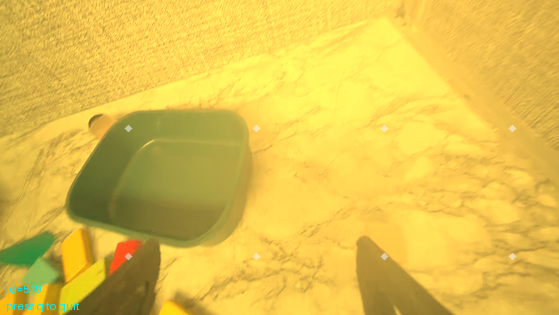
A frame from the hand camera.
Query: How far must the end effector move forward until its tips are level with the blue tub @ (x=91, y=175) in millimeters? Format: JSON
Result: {"answer_mm": 193}
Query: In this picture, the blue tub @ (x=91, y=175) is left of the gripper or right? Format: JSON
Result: {"answer": "left"}
